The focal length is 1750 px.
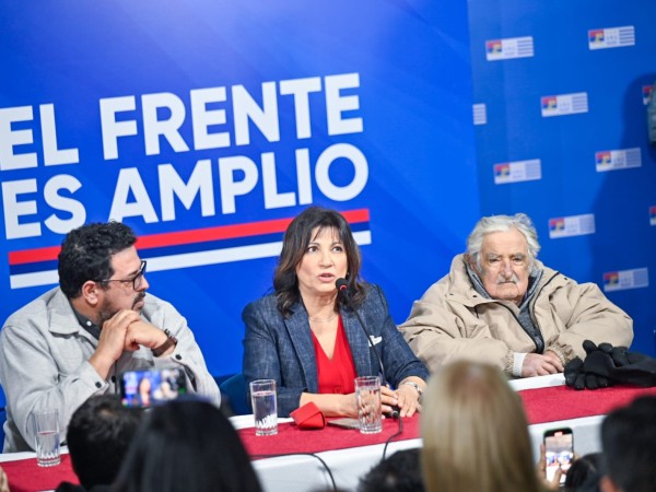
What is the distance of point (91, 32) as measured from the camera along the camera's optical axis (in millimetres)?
7803

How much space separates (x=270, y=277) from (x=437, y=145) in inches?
40.4

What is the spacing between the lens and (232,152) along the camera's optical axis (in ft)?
26.7

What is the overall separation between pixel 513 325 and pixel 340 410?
81.1 inches

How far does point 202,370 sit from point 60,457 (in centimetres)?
111

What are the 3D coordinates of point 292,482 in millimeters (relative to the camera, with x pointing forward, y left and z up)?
(4672, 95, -634)

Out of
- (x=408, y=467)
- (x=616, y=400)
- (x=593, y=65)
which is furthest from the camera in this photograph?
(x=593, y=65)

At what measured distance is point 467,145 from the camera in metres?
8.47

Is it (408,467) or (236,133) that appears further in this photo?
(236,133)

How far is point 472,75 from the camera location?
10163 mm

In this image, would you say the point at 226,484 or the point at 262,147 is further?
the point at 262,147

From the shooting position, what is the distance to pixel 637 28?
1040 centimetres

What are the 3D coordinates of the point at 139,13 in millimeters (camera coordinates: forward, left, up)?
(7886, 852, 1050)

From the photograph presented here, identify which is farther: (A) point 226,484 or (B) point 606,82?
(B) point 606,82

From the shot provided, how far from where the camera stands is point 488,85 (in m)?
10.1

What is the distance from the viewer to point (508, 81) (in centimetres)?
1018

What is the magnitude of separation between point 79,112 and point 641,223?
13.4ft

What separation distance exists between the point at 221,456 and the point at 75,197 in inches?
210

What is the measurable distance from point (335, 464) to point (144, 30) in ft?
12.0

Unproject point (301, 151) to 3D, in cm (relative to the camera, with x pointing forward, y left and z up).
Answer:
(822, 13, 45)

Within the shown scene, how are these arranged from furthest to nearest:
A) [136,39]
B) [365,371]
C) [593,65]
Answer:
1. [593,65]
2. [136,39]
3. [365,371]

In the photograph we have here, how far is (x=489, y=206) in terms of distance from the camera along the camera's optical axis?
33.5 feet

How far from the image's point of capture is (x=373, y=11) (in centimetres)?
823
